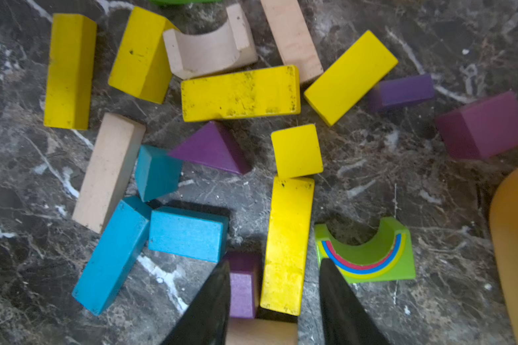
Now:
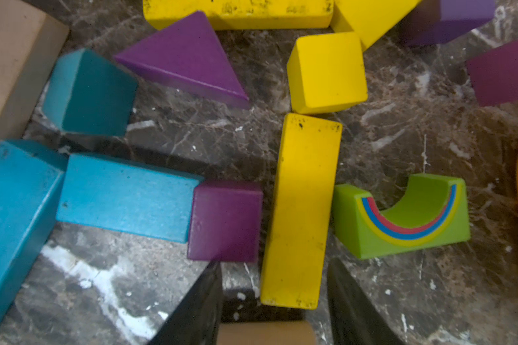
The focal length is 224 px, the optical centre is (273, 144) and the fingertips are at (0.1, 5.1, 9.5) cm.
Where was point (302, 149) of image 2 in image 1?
[285, 202]
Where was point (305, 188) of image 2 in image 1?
[288, 229]
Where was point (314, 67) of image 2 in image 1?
[283, 151]
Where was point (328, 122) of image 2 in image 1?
[302, 182]
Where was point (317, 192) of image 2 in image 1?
[296, 232]
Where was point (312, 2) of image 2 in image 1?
[282, 104]
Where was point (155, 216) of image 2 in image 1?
[199, 246]
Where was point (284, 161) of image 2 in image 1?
[272, 210]
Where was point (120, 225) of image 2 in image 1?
[180, 251]
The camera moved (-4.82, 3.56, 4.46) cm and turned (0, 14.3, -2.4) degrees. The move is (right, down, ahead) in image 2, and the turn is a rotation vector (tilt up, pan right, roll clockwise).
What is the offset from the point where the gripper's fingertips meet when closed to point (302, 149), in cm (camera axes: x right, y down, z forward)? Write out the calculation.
Match in image 1: (285, 202)
Lens distortion: small
Corrected for the turn = (285, 202) rotated by (0, -14.3, 2.4) degrees = (226, 202)
Disparity in x = 226 − 302 = -76 px
Pixels from centre = 226 − 273 = -47 px
Depth = (focal length × move right − pixels from centre × move ahead) ÷ disparity = (224 × (-4.82) − (-47) × 4.46) ÷ (-76) = (-1079.68 − (-209.62)) ÷ (-76) = -870.06 ÷ (-76) = 11.4 cm
Right of the camera = (x − centre x) × depth ÷ focal length = (302 − 273) × 11.4 ÷ 224 = 1.5 cm
Down from the camera = (y − centre y) × depth ÷ focal length = (149 − 144) × 11.4 ÷ 224 = 0.3 cm
Offset = (right, down, depth) − fingertips = (1.5, 0.3, 11.4) − (0.1, 5.1, 9.5) = (1.4, -4.8, 1.9) cm
Would closing now pinch that exact spot? no
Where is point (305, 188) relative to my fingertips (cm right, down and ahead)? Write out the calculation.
Match in image 1: (288, 229)
Lens distortion: small
Corrected for the turn = (288, 229) rotated by (0, -14.3, 2.4) degrees = (228, 230)
Disparity in x = 228 − 305 = -77 px
Pixels from centre = 228 − 273 = -45 px
Depth = (focal length × move right − pixels from centre × move ahead) ÷ disparity = (224 × (-4.82) − (-45) × 4.46) ÷ (-77) = (-1079.68 − (-200.7)) ÷ (-77) = -878.98 ÷ (-77) = 11.4 cm
Right of the camera = (x − centre x) × depth ÷ focal length = (305 − 273) × 11.4 ÷ 224 = 1.6 cm
Down from the camera = (y − centre y) × depth ÷ focal length = (188 − 144) × 11.4 ÷ 224 = 2.2 cm
Offset = (right, down, depth) − fingertips = (1.6, 2.2, 11.4) − (0.1, 5.1, 9.5) = (1.5, -2.9, 1.9) cm
Would closing now pinch that exact spot? no
